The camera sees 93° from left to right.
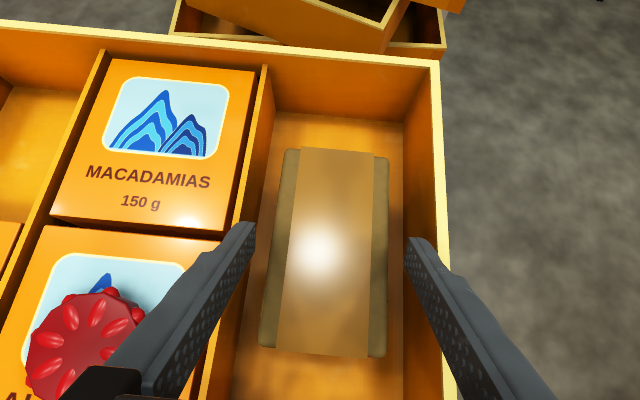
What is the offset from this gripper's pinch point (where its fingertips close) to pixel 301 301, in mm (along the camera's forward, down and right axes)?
(1, 32, -16)

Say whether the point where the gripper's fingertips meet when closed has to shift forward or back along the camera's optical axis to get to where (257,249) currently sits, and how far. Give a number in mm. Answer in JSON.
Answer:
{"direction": "forward", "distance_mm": 81}

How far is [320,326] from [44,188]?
0.196 meters

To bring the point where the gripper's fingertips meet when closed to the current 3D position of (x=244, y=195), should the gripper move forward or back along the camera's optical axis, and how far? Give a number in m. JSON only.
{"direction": "forward", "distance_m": 0.036}

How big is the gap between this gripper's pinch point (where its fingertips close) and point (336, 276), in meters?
0.021

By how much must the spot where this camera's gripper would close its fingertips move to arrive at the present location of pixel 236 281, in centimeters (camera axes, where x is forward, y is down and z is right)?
(-3.5, 1.1, -4.1)

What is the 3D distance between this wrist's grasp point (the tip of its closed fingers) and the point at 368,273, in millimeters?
29

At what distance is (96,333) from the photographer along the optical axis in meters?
0.160

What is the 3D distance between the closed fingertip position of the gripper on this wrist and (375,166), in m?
0.062

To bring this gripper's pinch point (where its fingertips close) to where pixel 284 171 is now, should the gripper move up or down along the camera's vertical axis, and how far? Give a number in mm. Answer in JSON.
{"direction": "up", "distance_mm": 42}

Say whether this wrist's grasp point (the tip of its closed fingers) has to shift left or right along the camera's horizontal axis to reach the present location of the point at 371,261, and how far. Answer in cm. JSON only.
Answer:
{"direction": "right", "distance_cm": 2.4}

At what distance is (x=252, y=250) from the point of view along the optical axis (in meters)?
0.159

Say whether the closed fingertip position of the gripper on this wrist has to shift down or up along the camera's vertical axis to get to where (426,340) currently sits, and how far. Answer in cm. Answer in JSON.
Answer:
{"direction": "down", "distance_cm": 6.1}

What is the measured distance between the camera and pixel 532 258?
116.9 cm

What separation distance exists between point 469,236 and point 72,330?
4.112ft

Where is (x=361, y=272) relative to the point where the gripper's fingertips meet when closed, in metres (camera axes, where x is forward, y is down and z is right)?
(0.008, 0.018, 0.018)

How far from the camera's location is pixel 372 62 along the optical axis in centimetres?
22.6

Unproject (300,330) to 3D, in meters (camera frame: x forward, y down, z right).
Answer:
(0.163, 0.069, -0.010)

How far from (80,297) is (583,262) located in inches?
60.10

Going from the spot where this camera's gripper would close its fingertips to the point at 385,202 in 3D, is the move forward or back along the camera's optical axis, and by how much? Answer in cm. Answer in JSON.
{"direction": "forward", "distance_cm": 2.3}
